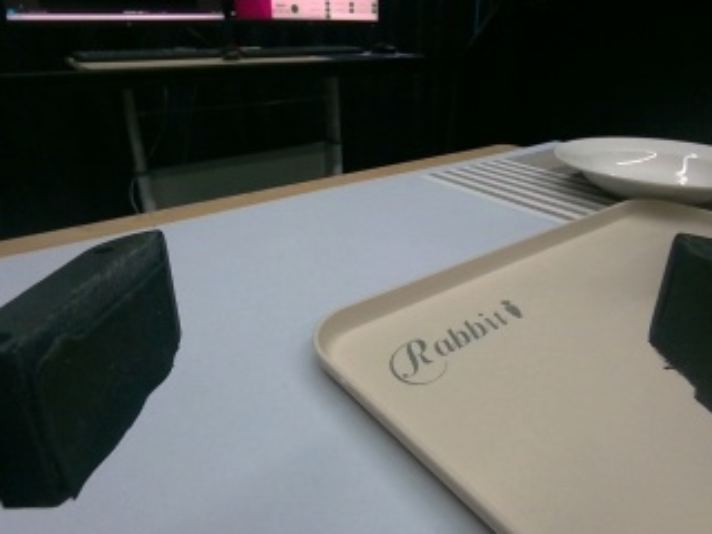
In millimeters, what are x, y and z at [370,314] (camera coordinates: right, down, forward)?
(9, 28, 287)

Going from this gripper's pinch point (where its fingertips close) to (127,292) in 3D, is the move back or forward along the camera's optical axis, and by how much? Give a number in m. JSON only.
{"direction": "back", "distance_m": 0.031}

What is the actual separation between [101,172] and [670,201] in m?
1.615

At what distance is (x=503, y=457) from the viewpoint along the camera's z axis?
19.5 cm

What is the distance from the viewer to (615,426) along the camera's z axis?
8.11 inches

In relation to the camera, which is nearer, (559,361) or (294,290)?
(559,361)

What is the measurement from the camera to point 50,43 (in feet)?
4.755

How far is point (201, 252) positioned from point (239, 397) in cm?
18.3

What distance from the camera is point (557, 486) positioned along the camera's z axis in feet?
0.595

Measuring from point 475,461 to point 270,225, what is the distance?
0.300 meters

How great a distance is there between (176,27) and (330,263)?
153.9 cm

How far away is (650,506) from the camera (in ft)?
0.560

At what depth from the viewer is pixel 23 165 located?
4.814ft

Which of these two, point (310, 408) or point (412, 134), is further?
point (412, 134)

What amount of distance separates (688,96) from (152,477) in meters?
0.888

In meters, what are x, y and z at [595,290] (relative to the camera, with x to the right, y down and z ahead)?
(0.160, 0.016, 0.313)

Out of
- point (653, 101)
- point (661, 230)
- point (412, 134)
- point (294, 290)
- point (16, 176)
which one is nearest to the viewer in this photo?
point (294, 290)

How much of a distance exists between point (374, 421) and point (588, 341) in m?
0.132

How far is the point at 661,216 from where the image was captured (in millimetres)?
424

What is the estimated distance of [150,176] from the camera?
1631mm

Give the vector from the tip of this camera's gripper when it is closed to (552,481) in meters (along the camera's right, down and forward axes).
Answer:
(0.061, 0.081, 0.072)

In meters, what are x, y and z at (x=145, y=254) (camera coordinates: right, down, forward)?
(-0.037, -0.002, 0.086)

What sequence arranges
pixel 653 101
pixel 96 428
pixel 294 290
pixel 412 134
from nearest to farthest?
pixel 96 428 < pixel 294 290 < pixel 653 101 < pixel 412 134

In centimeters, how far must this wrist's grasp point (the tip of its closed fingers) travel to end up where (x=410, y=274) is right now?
23.8

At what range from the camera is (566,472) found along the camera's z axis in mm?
186

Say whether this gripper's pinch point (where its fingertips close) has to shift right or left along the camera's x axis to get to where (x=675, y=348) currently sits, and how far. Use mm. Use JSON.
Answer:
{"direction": "right", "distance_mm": 43}

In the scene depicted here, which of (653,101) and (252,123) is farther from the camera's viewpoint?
(252,123)
